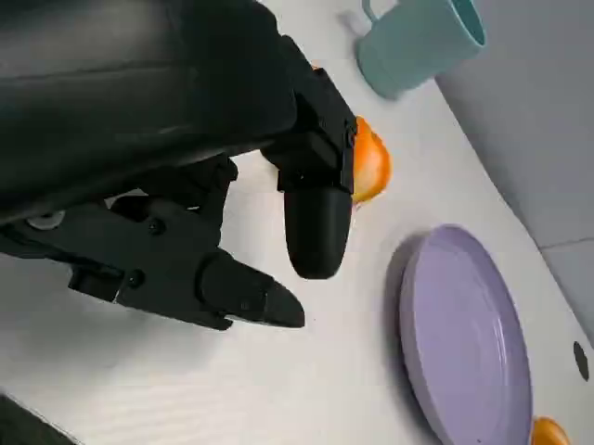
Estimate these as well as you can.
**Let me know the depth of the teal mug at pixel (417, 37). Reply in plain English.**
Measured from the camera, the teal mug at pixel (417, 37) is 30.1 cm away.

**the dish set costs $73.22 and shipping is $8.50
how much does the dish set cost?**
the dish set costs $73.22.

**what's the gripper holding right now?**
nothing

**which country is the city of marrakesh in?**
marrakesh is in morocco.

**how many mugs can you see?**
just one

**Give me the difference in range between the empty lavender plate at pixel (465, 333) and point (303, 397), the first being farther. Reply in plain English.**
The extra depth of the empty lavender plate at pixel (465, 333) over point (303, 397) is 13.1 cm.

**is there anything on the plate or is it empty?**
it's empty

